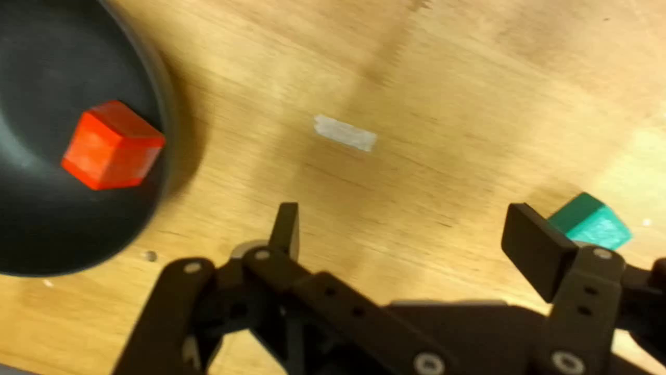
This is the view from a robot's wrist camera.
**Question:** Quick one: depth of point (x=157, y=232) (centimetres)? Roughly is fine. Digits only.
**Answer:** 28

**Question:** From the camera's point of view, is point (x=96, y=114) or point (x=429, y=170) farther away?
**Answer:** point (x=429, y=170)

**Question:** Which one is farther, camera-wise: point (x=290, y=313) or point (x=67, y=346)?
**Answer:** point (x=67, y=346)

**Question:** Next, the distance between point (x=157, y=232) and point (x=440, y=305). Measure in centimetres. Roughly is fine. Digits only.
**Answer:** 24

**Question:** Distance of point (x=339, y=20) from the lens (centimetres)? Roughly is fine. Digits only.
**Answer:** 22

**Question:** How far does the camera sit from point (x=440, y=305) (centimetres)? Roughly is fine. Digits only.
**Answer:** 10

